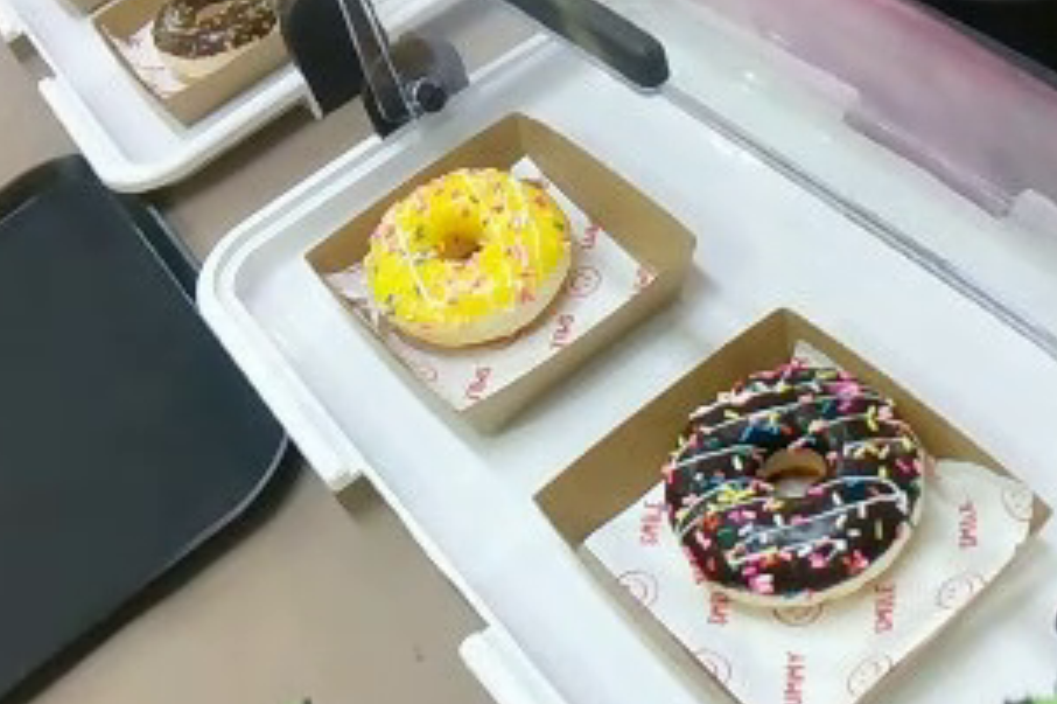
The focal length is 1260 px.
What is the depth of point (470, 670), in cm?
43.5
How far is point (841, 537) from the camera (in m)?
0.417
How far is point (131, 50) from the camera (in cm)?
77.6
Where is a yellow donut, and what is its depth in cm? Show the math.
Pixel: (467, 260)
Opposite edges: (365, 272), (569, 243)
Apparent size = √((569 - 365)² + (272 - 243)²) = 206 px
Actual size ≈ 9.4 cm
Depth = focal length · actual size / apparent size = 1260 · 9.4 / 206 = 57.5 cm
